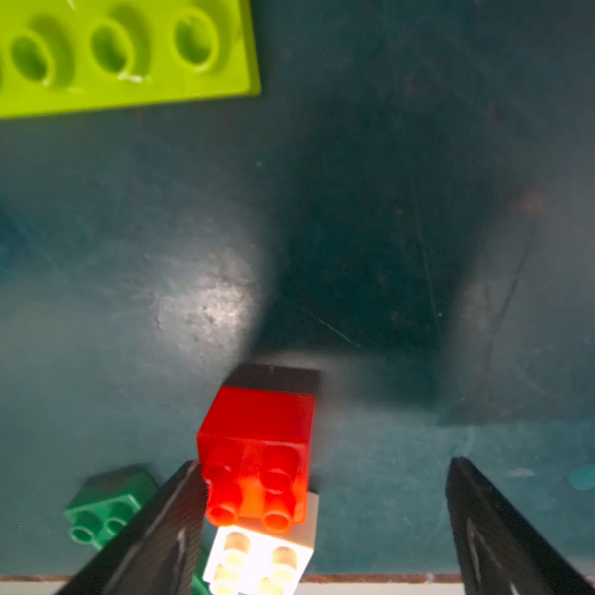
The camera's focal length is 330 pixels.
The way the red brick at column 254, row 452 must go, vertically in the frame, to land at the white brick at column 257, row 562 is down.
The sideways direction that takes the gripper away from the red brick at column 254, row 452 is right.
In image coordinates, the gripper lies on the following side of the white brick at column 257, row 562: right.
